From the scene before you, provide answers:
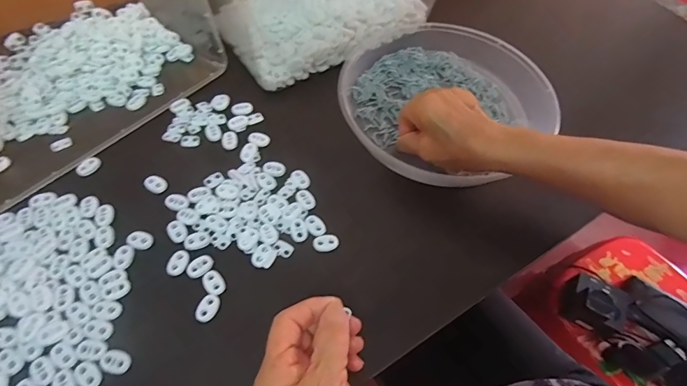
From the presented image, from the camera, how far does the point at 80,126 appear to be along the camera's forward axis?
16.60 inches

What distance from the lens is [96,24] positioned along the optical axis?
45.8 cm

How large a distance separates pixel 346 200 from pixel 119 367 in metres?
0.24

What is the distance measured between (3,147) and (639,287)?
909 mm

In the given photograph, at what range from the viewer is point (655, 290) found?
682mm

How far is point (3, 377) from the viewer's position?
28.9 cm

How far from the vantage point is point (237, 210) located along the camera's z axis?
1.238 ft

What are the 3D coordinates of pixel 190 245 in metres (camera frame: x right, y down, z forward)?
(-0.141, 0.048, 0.356)

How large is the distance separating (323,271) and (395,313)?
8.4 centimetres

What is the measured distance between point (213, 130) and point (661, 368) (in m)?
0.71

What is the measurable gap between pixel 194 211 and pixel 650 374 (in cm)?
70.2

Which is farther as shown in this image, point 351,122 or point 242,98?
point 242,98

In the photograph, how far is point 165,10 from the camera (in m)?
0.51

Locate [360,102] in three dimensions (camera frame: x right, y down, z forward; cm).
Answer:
(1.9, -10.8, 46.5)

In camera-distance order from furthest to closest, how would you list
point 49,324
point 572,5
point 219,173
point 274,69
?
point 572,5 > point 274,69 > point 219,173 > point 49,324

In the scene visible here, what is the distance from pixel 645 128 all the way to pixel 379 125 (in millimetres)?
609

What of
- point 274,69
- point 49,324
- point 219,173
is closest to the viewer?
point 49,324

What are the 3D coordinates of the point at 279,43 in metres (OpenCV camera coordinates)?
(-0.077, -0.181, 0.468)

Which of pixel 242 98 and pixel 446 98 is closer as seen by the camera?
pixel 446 98

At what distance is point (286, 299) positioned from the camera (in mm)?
350

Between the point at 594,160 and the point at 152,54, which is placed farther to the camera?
the point at 152,54

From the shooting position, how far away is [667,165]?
0.31 metres

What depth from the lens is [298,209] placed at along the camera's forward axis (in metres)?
0.38
